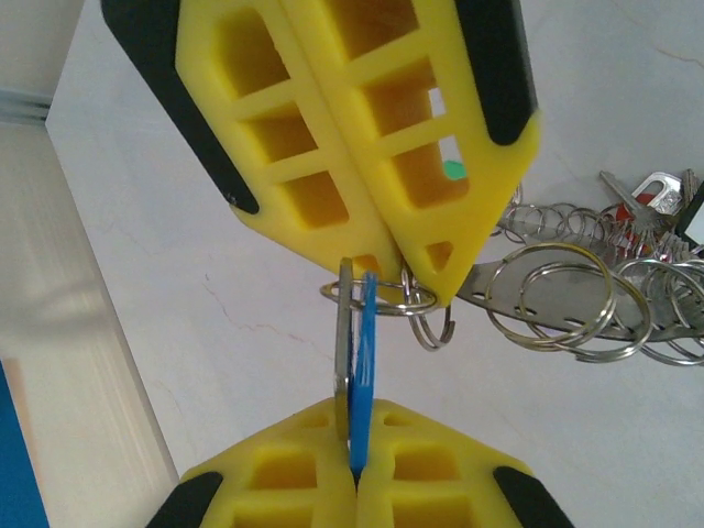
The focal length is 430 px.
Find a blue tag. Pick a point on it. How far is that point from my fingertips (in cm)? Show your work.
Where the fingertips would meet: pixel (359, 424), depth ≈ 9.4 cm
Blue tag: pixel (363, 378), depth ≈ 6.3 cm
Forward = object depth − fingertip depth = 6.3 − 9.4 = -3.1 cm
Right of the fingertips ≈ 0.0 cm
Down from the fingertips ≈ -1.8 cm
Total distance = √(forward² + right² + down²) = √((-3.1)² + 0.0² + (-1.8)²) = 3.6 cm
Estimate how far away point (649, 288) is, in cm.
20.0
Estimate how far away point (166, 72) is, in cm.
6.4
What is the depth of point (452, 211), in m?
0.066
